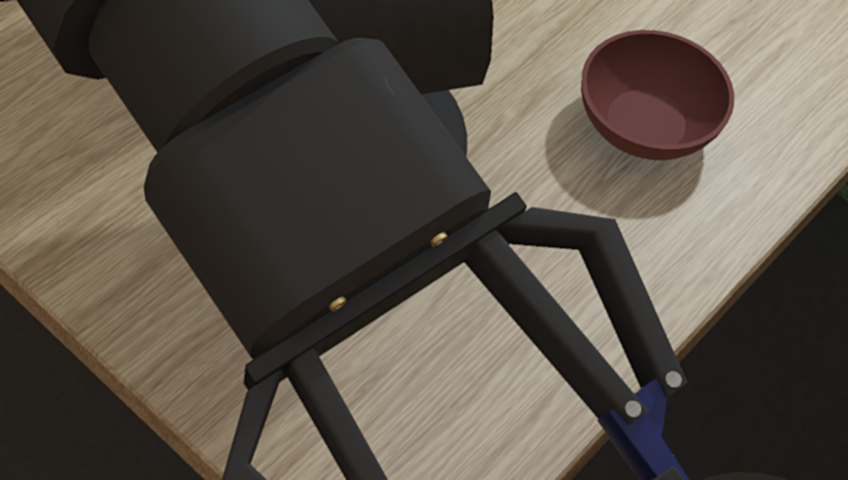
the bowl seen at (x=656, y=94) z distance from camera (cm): 77.3
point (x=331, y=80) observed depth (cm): 36.4
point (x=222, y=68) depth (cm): 35.2
